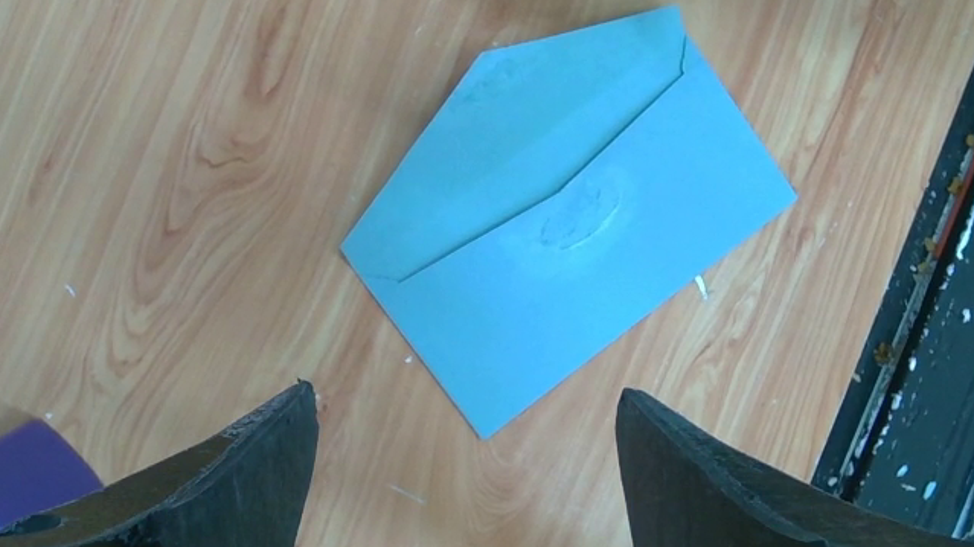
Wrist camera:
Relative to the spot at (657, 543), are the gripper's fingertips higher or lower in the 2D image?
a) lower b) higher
b)

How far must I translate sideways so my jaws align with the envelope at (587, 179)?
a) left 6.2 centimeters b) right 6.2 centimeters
b)

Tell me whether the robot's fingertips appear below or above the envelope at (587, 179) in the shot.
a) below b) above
a)

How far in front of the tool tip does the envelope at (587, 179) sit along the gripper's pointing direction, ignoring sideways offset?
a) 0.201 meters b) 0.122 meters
a)

